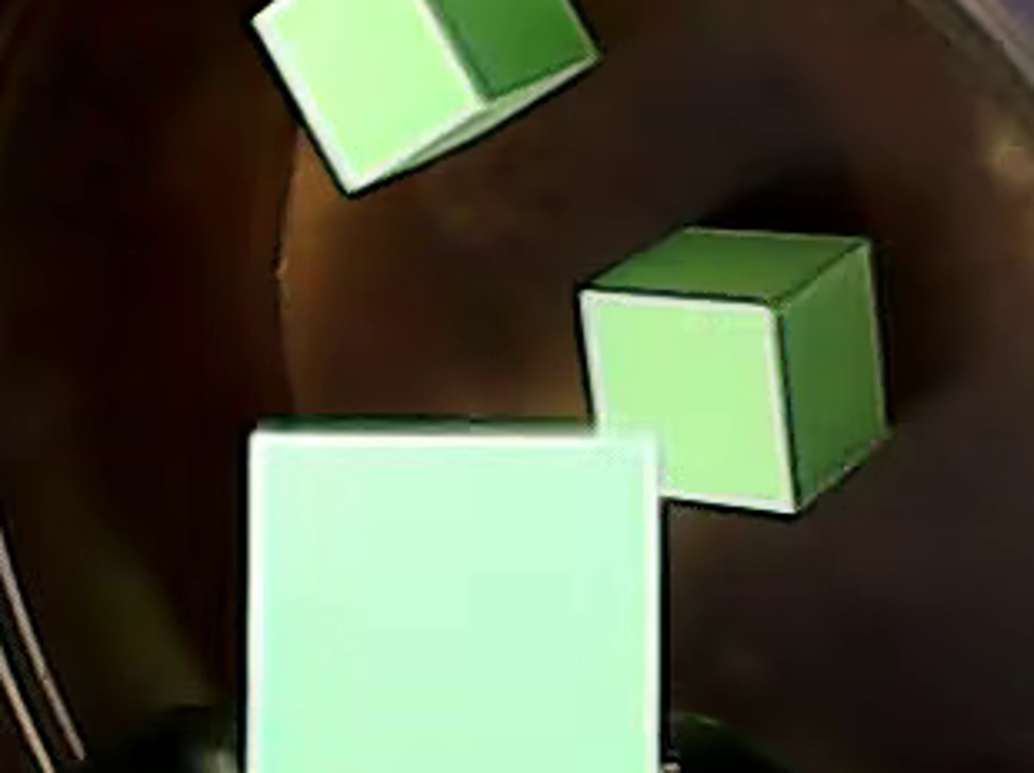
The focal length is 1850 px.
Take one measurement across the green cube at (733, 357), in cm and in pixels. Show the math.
Real size ≈ 2.9 cm
Opposite edges: (733, 231), (733, 504)
Size in pixels = 504 - 231 = 273 px
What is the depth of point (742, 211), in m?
0.20
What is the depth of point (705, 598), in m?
0.22
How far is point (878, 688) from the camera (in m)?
0.21
